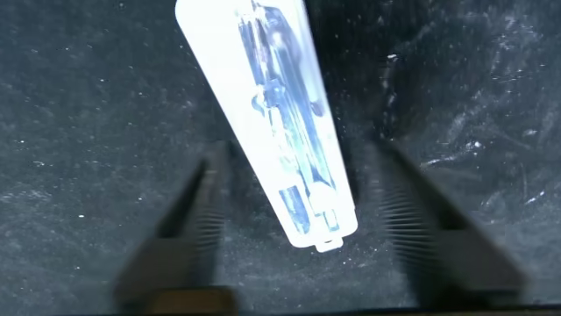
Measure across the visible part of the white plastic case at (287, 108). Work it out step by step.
Physical size ~ 3.6 cm
Edge pixels: (235, 135), (323, 91)
Size in the image = sqrt((323 - 235)**2 + (135 - 91)**2) = 98 px
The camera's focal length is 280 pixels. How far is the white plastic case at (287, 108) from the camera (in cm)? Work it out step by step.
Distance from the camera = focal length * physical size / size in the image = 280 * 3.6 / 98 = 10.3 cm
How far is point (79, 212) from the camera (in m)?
0.134
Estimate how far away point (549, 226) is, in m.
0.182
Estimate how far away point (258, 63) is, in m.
0.092
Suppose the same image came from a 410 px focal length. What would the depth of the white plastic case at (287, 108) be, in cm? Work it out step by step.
Distance from the camera = focal length * physical size / size in the image = 410 * 3.6 / 98 = 15.1 cm
